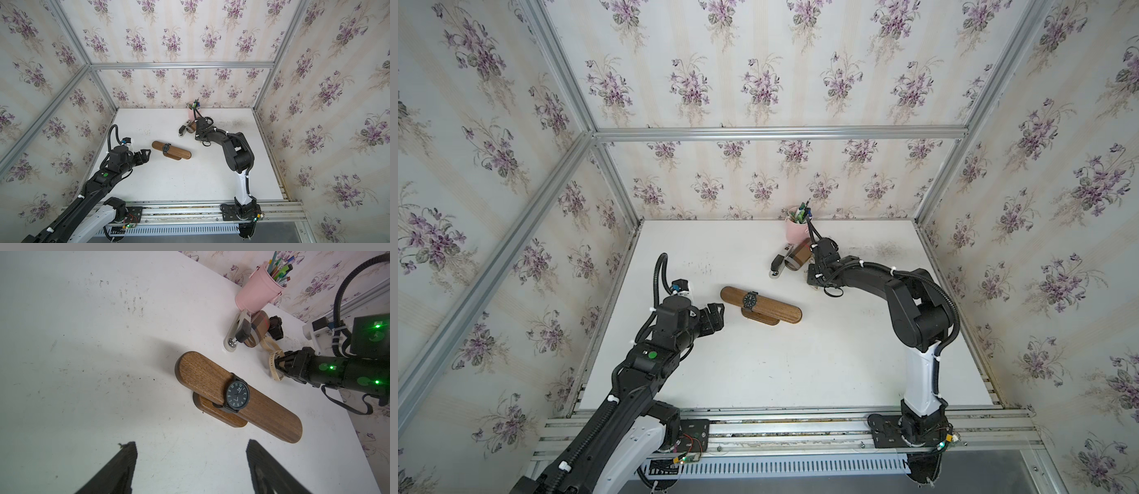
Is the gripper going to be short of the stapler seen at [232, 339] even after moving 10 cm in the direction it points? yes
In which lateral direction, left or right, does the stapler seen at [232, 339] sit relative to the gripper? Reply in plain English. Right!
